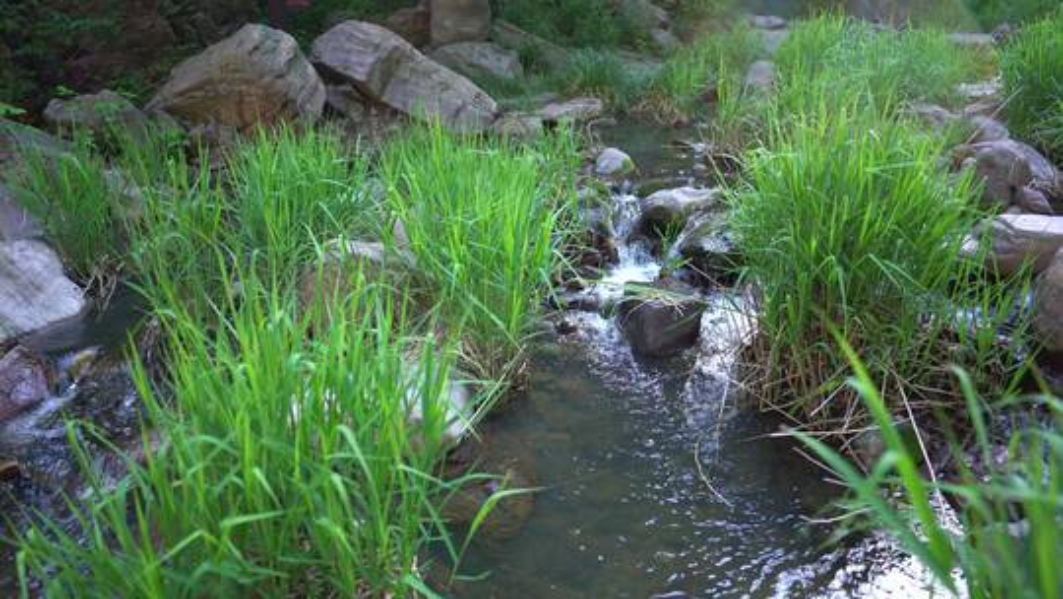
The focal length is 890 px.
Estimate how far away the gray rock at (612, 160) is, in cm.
700.0
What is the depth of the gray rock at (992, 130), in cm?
612.1
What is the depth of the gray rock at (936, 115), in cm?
668.0
